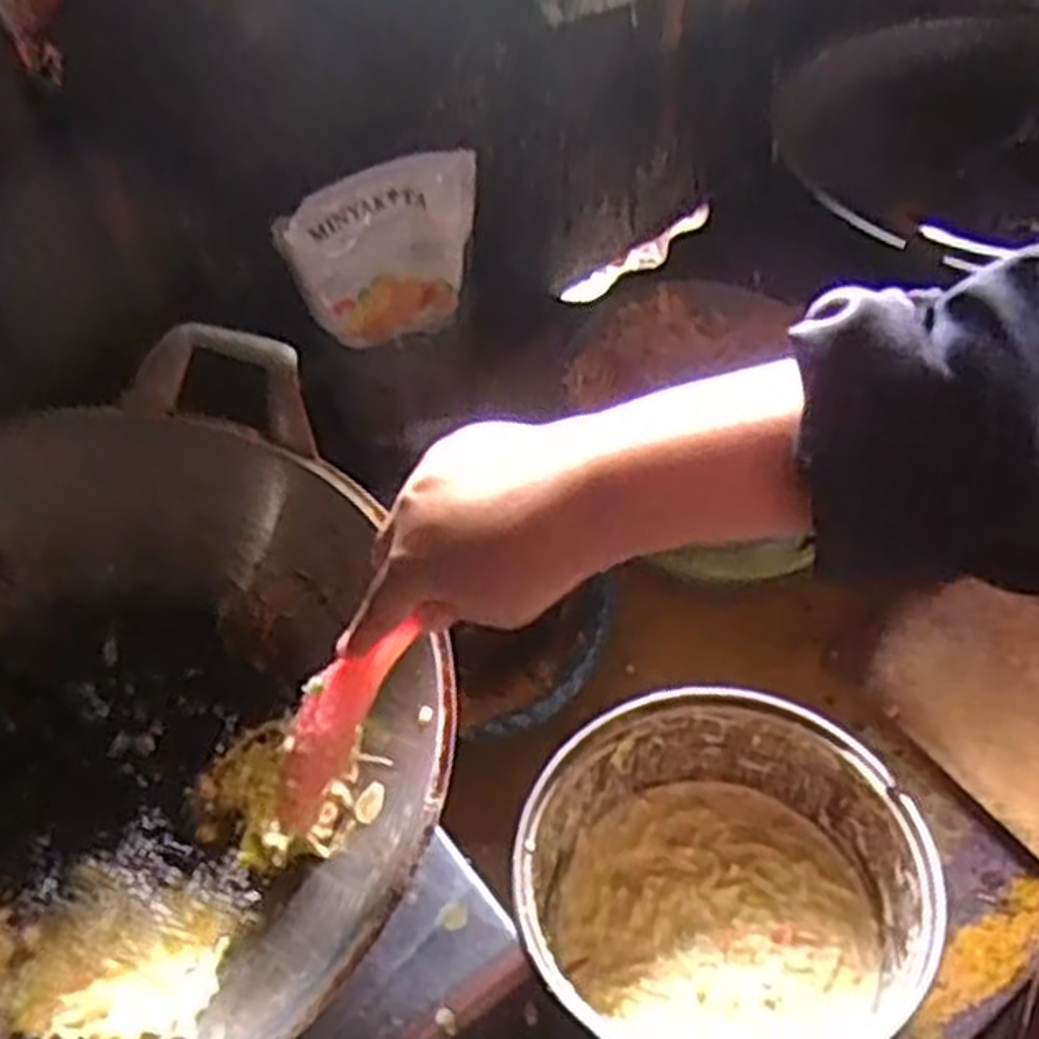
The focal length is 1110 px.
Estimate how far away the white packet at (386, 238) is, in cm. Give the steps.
Opposite edges: (272, 236), (471, 236)
True size: about 13.2 cm
Apparent size = 471 - 272 = 199 px
Distance from the camera = focal length * true size / apparent size = 1110 * 13.2 / 199 = 73.6 cm
